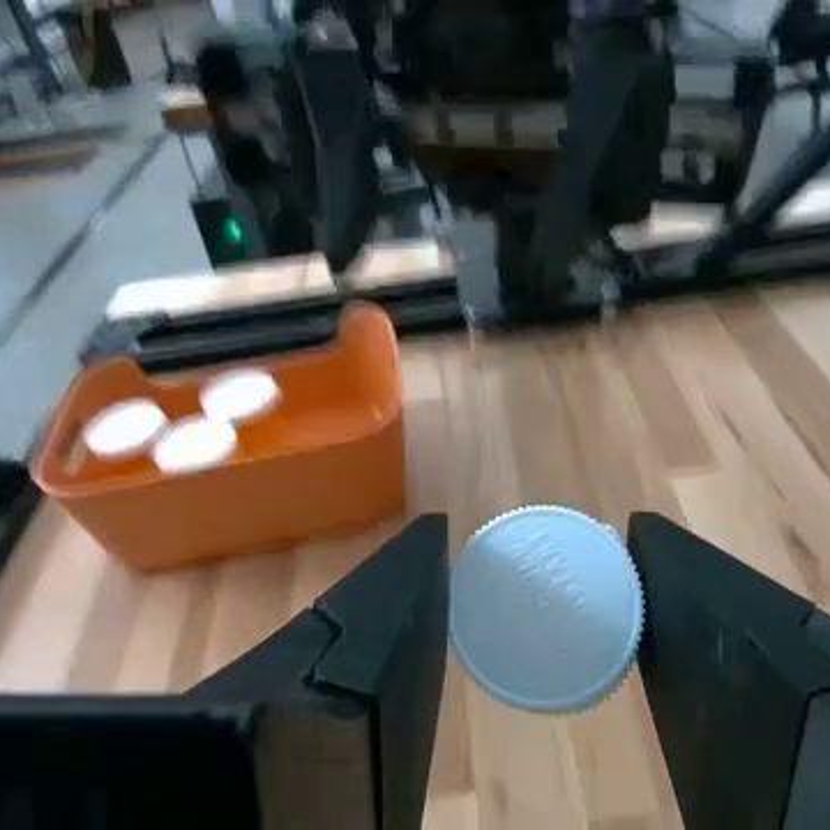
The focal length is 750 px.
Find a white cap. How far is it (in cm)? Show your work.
Location: (545, 577)
Opposite edges: (546, 506), (546, 711)
Apparent size = 711 - 506 = 205 px
Physical size: about 2.5 cm
Distance = focal length * physical size / apparent size = 750 * 2.5 / 205 = 9.1 cm
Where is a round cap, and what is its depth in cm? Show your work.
Location: (201, 439)
Opposite edges: (153, 457), (234, 431)
Apparent size = sqrt((234 - 153)^2 + (457 - 431)^2) = 85 px
Physical size: about 4.5 cm
Distance = focal length * physical size / apparent size = 750 * 4.5 / 85 = 39.7 cm
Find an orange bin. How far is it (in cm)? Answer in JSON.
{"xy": [307, 483], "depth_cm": 40.1}
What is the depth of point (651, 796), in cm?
30.1
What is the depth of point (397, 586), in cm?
8.0
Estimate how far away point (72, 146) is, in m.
4.218
